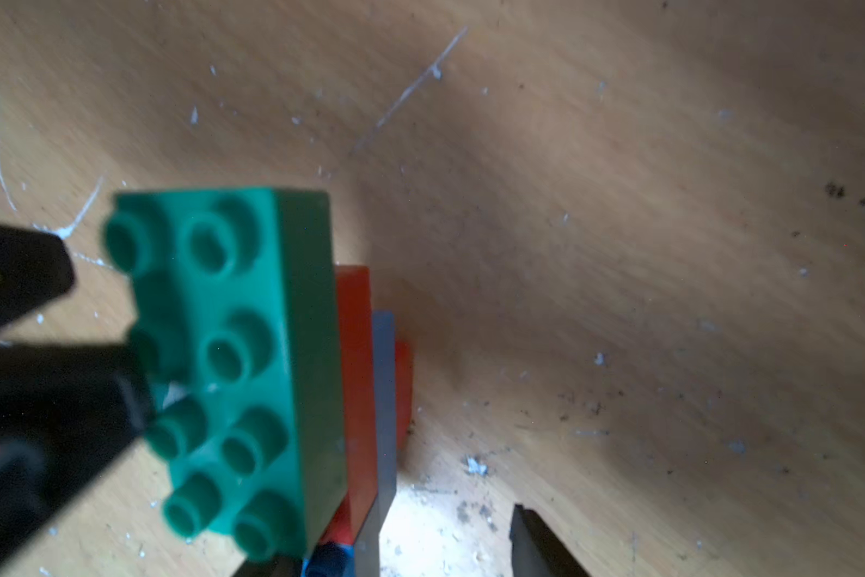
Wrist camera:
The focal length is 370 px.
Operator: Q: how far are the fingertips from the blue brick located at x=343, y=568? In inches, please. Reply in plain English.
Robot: Around 0.6 inches, I'd say.
